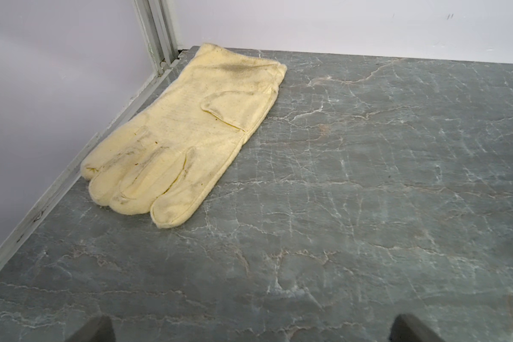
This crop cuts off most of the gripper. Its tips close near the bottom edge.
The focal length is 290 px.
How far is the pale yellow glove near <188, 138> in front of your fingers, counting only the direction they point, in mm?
Around 208 mm forward.
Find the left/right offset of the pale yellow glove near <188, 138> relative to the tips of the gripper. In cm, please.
Around 5.7 cm to the left.
